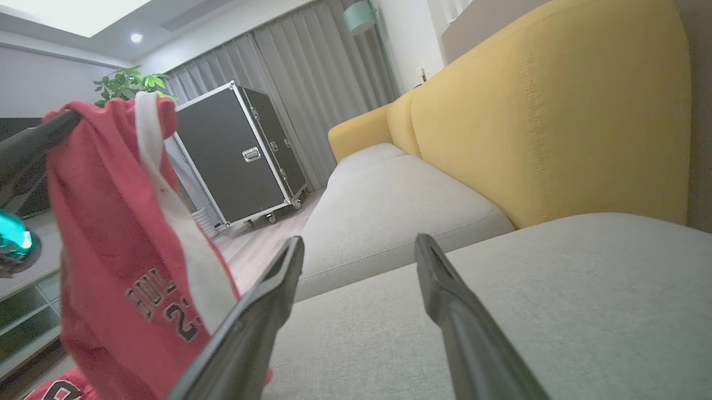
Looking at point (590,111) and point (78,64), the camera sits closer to point (590,111).
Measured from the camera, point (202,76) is 3.35 metres away.
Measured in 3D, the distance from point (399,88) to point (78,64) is 3.32 metres.
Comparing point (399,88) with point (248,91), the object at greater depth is point (399,88).
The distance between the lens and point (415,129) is 1.48 metres.
